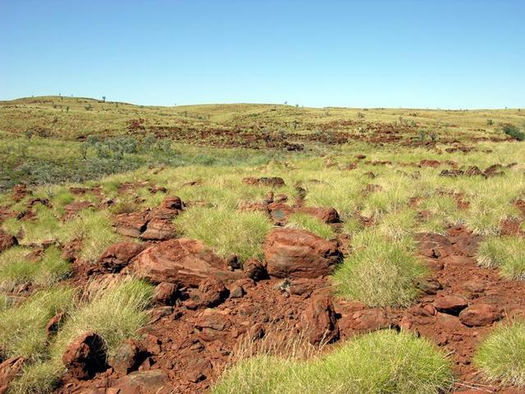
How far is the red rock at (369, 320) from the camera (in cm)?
390.0
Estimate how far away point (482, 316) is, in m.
3.809
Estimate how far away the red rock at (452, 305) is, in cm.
406.2
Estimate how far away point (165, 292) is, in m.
4.902
